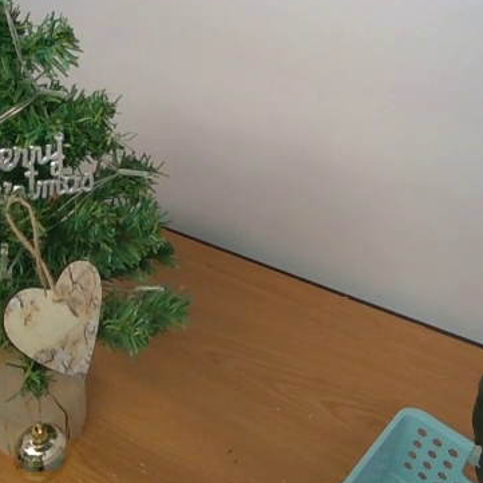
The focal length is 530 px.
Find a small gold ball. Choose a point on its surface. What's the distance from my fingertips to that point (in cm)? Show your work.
Where the fingertips would meet: pixel (231, 374), depth ≈ 9.6 cm
Small gold ball: pixel (40, 448), depth ≈ 35.9 cm
Ahead = object depth - fingertip depth = 35.9 - 9.6 = 26.3 cm
Right of the fingertips ≈ -12.7 cm
Down from the fingertips ≈ 14.2 cm
Total distance = sqrt(ahead^2 + right^2 + down^2) = sqrt(26.3^2 + (-12.7)^2 + 14.2^2) = 32.5 cm
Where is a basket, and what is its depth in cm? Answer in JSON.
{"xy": [408, 478], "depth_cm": 50.3}
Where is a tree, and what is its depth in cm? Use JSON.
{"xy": [109, 225], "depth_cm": 36.4}
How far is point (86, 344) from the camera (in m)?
0.361
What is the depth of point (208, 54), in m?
0.714
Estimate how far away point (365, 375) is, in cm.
62.4
